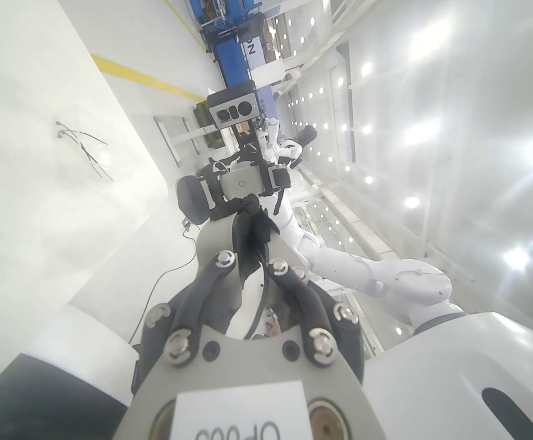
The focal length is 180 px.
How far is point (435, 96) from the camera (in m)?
3.054
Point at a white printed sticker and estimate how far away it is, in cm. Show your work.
Location: (237, 410)
Edge pixels: (173, 410), (307, 410)
Apparent size = 307 − 173 = 134 px
True size ≈ 3.3 cm
Depth = focal length × true size / apparent size = 180 × 3.3 / 134 = 4.4 cm
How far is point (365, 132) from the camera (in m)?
4.741
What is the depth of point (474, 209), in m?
2.973
